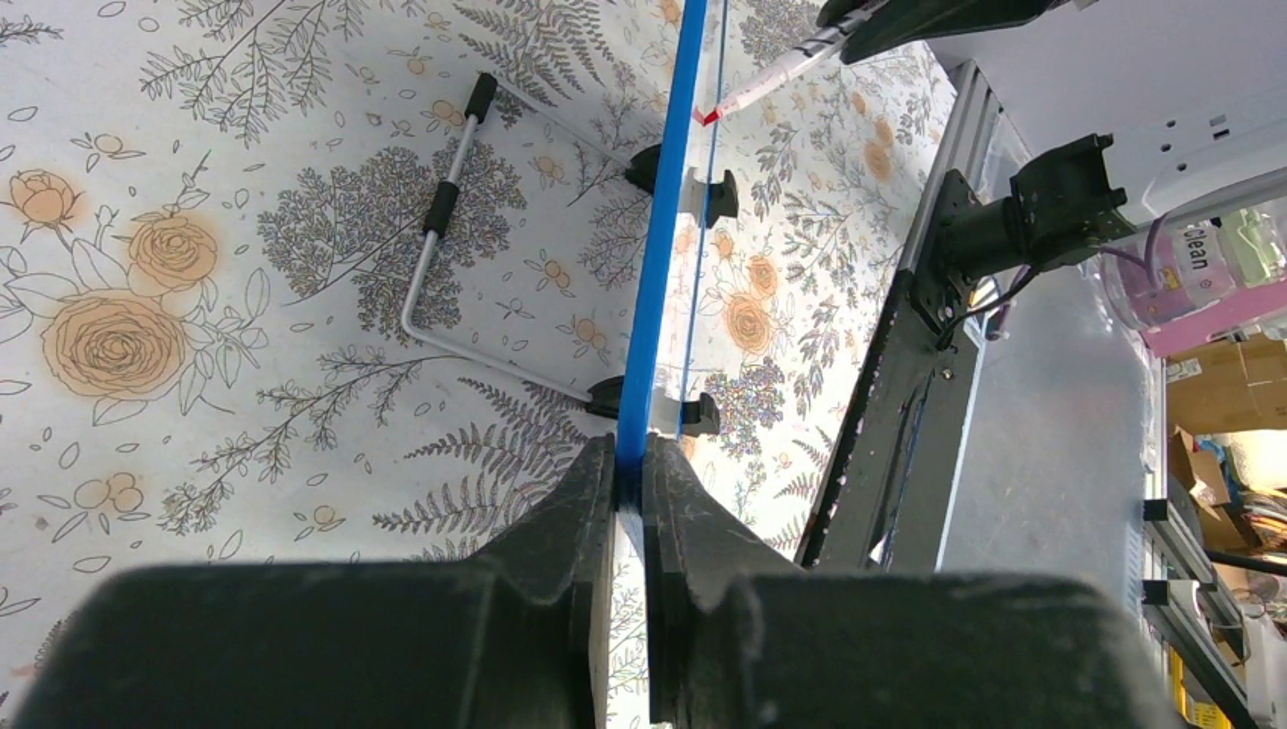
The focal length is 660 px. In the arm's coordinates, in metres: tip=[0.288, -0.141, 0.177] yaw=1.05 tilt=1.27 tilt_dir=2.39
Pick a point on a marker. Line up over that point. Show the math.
Marker: pixel (824, 44)
Spot straight below the gripper: (415, 514)
Offset right in the picture ≈ 0.081 m
Offset up in the picture ≈ 0.162 m
Picture right, in the arm's axes = (cos(yaw), sin(yaw)) = (cos(1.05), sin(1.05)) = (0.498, 0.867)
Picture up, in the arm's axes = (-sin(yaw), cos(yaw)) = (-0.867, 0.498)
Move = offset right × picture right + offset up × picture up = 0.081 × (0.498, 0.867) + 0.162 × (-0.867, 0.498) = (-0.100, 0.151) m
Goal = tip + move = (0.288, -0.141) + (-0.100, 0.151) = (0.188, 0.010) m
Length of the move = √((-0.100)² + 0.151²) = 0.181 m
Lined up before the move (within 0.02 m)? 0.181 ≥ 0.02, so no
